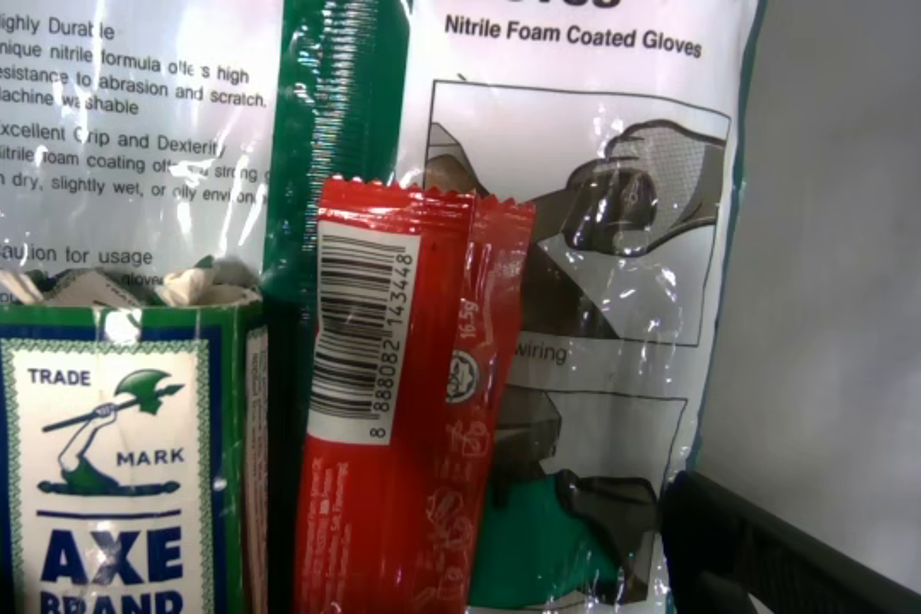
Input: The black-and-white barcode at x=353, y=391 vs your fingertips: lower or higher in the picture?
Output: higher
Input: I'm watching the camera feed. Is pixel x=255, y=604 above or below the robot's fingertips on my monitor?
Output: below
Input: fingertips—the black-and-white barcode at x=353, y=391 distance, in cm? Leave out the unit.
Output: 2.5
